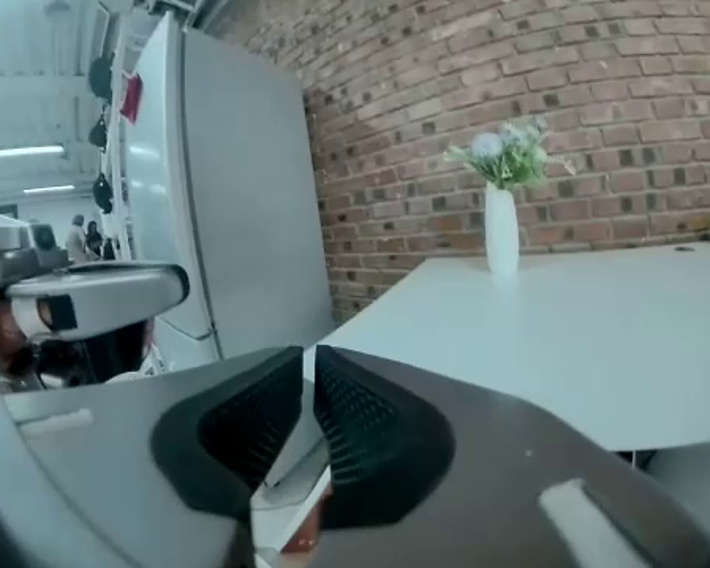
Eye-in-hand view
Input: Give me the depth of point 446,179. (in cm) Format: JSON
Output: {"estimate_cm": 71.5}
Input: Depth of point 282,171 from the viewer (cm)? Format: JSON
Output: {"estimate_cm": 73.2}
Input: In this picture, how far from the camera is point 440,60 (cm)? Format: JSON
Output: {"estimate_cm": 56.7}
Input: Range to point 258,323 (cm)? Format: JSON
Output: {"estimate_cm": 68.8}
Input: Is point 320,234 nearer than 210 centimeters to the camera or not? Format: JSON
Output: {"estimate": true}
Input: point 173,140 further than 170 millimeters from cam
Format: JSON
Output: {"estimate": true}
